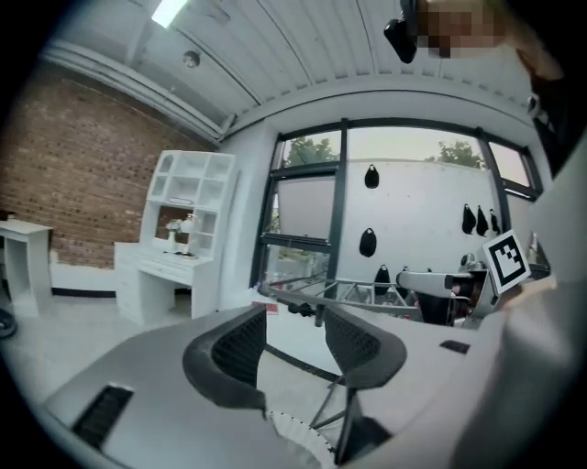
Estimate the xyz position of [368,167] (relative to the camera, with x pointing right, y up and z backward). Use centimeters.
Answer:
(71.9, 68.3, -121.4)

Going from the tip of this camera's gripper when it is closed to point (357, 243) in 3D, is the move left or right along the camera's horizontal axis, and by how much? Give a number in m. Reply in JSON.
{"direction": "right", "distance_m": 0.542}

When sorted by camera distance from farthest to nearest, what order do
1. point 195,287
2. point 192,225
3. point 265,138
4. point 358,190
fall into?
point 265,138
point 358,190
point 192,225
point 195,287

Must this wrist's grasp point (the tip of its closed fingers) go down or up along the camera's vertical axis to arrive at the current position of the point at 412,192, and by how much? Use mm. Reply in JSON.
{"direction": "up", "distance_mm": 436}

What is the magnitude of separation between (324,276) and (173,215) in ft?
6.761

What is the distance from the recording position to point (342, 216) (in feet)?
3.928

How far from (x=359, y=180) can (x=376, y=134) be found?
65.9 centimetres

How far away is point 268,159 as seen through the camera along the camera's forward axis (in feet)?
5.375

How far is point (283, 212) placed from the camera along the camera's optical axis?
1.665 m

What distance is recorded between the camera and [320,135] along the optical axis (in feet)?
5.110

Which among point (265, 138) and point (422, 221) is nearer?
point (422, 221)

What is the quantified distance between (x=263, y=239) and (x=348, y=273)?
98.2 centimetres

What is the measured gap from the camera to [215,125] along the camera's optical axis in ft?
4.904

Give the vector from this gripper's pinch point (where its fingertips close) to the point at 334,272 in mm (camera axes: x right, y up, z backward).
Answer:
(324, -270, -1050)

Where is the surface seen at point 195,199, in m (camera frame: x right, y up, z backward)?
(-1.029, 0.373, -1.224)

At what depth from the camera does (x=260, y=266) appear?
1669 millimetres

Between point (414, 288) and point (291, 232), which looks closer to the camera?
point (414, 288)

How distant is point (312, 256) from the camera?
4.792 feet

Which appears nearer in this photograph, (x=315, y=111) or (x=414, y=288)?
(x=414, y=288)

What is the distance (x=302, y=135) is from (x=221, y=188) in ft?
4.131

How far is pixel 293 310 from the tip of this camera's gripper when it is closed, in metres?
1.294

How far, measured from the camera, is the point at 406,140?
1.058 meters

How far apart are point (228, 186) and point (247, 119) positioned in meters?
1.178

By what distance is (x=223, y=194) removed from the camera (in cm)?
128.7

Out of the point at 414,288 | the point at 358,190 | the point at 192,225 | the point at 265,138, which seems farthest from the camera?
the point at 265,138

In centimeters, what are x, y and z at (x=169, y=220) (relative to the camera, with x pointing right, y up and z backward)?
(-170.7, 20.4, -148.4)

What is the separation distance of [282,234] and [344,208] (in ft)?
2.251
